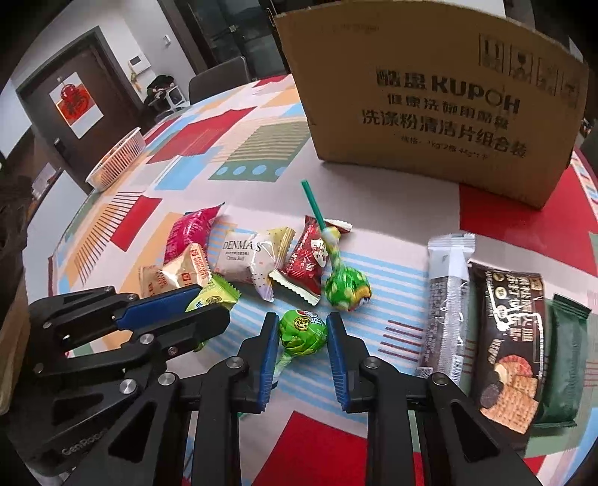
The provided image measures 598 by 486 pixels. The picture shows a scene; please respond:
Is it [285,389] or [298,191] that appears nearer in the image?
[285,389]

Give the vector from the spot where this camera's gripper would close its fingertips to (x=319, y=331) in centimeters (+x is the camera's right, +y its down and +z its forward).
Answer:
(0.7, 0.0, -1.9)

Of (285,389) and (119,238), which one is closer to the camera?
(285,389)

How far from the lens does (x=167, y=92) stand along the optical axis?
1348 millimetres

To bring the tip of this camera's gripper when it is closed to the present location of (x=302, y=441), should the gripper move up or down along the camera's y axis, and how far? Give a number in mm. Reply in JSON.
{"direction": "down", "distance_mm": 66}

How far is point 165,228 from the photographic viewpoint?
239 millimetres

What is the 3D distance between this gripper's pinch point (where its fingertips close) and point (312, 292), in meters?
0.018

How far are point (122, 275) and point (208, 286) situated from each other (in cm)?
19.2

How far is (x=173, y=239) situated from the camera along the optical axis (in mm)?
179

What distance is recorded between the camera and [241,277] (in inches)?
5.69

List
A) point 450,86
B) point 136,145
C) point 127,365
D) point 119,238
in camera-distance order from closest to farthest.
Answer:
point 127,365 < point 450,86 < point 119,238 < point 136,145

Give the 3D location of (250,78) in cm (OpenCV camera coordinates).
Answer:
(-18.0, -62.4, 60.9)

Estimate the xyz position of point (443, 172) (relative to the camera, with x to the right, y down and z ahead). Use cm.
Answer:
(11.7, -7.1, 15.7)

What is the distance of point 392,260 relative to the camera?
14.3cm

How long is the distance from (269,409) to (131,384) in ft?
0.279

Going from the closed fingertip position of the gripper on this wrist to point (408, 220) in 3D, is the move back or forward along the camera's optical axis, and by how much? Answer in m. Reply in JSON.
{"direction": "forward", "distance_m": 0.026}

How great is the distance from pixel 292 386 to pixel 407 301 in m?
0.084

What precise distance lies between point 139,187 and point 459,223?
0.498 meters

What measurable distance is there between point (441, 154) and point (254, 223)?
0.546ft

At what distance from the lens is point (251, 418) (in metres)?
0.112

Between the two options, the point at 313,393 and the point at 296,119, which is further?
the point at 296,119

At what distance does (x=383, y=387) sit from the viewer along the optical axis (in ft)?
0.209

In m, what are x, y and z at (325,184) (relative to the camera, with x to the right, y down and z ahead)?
(0.020, -0.065, 0.197)

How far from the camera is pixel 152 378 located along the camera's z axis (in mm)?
65

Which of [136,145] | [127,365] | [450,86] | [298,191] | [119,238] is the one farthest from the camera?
[136,145]

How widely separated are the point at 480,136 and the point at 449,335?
0.137 m

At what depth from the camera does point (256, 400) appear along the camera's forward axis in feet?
0.207
